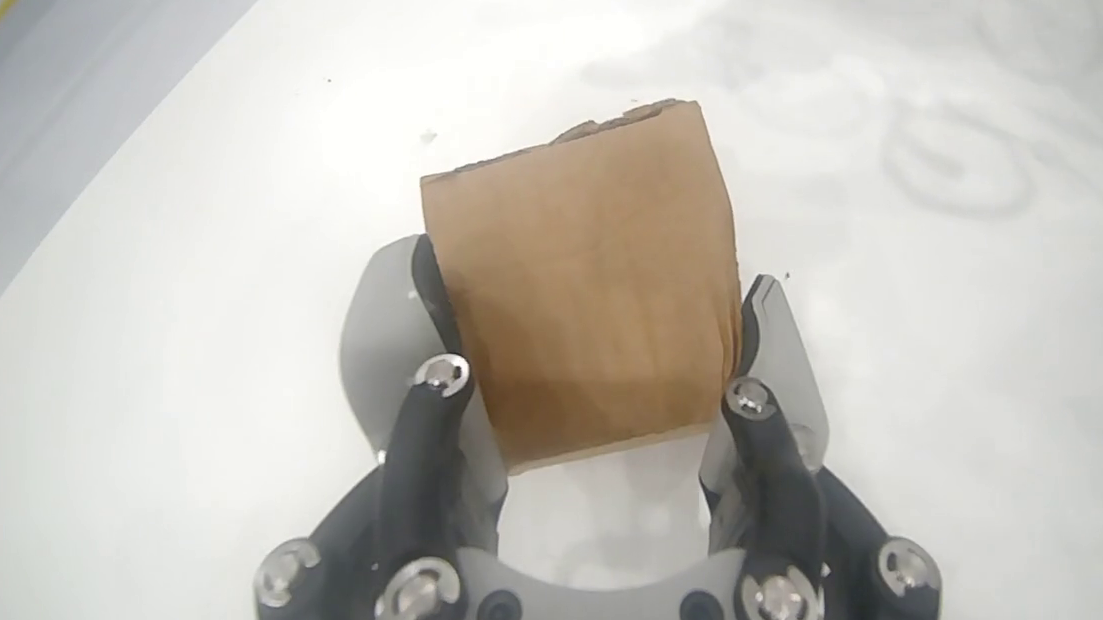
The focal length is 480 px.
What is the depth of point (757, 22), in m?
0.239
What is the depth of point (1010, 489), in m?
0.162
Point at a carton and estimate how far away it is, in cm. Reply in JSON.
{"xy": [589, 285], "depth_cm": 11.3}
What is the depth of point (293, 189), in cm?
25.7
